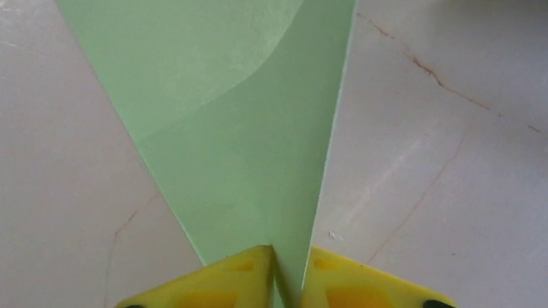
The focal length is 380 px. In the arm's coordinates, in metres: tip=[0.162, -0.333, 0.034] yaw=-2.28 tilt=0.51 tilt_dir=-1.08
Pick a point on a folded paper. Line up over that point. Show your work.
Folded paper: pixel (230, 40)
Spot straight below the gripper: (284, 264)
Error right in the image ≈ -0.012 m
Error up in the image ≈ 0.060 m
Image right, in the arm's axes = (cos(yaw), sin(yaw)) = (cos(-2.28), sin(-2.28)) = (-0.651, -0.759)
Image up, in the arm's axes = (-sin(yaw), cos(yaw)) = (0.759, -0.651)
Move = error right * image right + error up * image up = -0.012 * (-0.651, -0.759) + 0.060 * (0.759, -0.651) = (0.053, -0.030) m
New position = tip + move = (0.162, -0.333) + (0.053, -0.030) = (0.215, -0.363) m
Length of the move = sqrt(0.053^2 + (-0.030)^2) = 0.061 m
Already lined up (within 0.02 m)? 0.061 >= 0.02, so no
